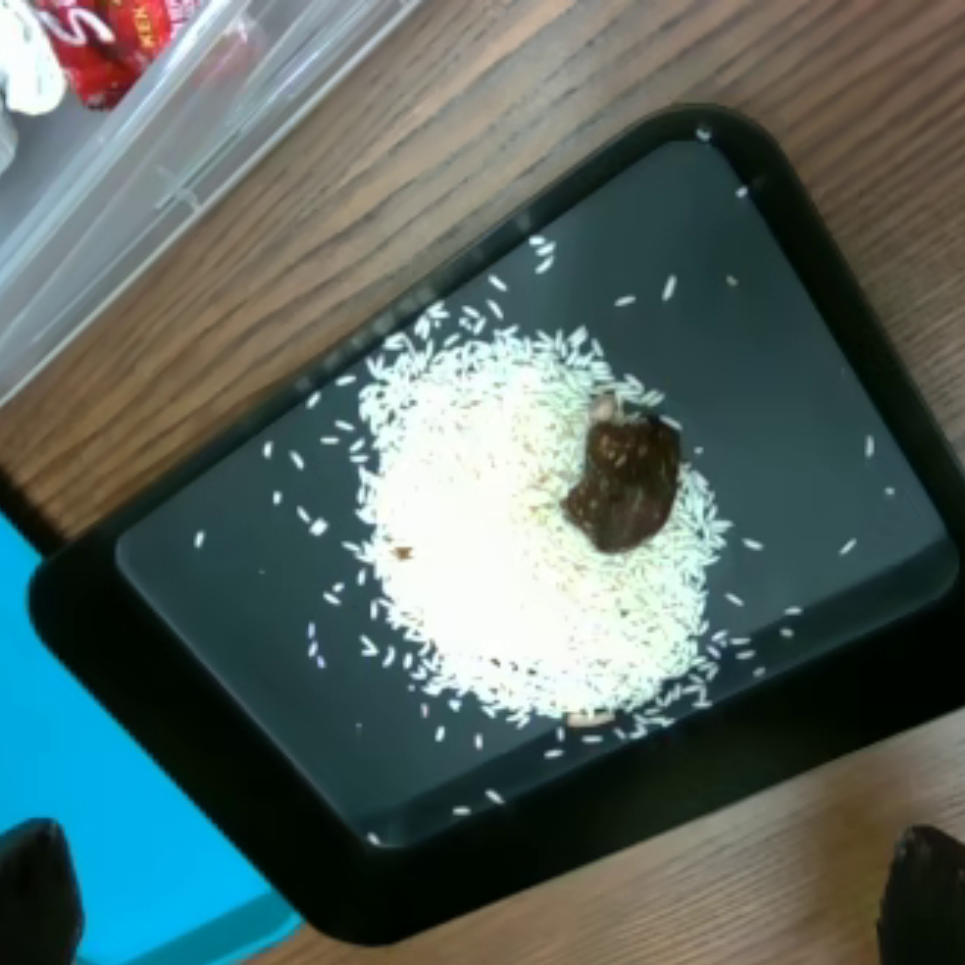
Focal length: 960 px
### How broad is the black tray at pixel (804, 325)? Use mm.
193 mm

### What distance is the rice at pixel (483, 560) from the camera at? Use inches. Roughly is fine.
13 in

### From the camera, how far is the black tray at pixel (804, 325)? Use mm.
275 mm

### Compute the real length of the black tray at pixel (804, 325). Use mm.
275 mm

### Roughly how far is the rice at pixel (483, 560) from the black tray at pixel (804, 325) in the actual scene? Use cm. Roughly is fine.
13 cm

